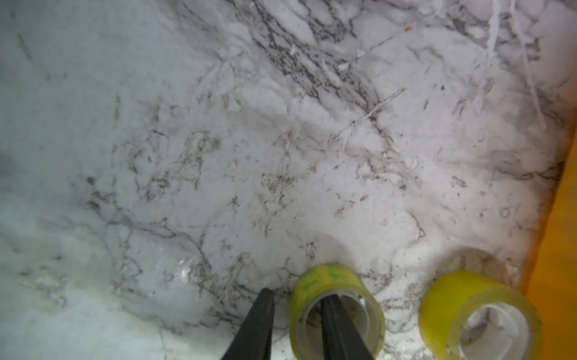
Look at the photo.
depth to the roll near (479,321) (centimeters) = 9.6
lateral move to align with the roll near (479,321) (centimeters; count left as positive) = -8.8
